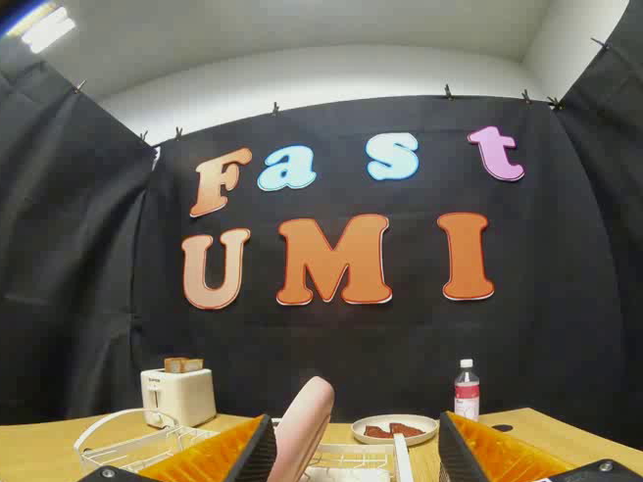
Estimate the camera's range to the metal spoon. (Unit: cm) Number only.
no metal spoon in view
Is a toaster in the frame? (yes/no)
yes
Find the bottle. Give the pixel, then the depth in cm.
(466, 389), 57.7 centimeters
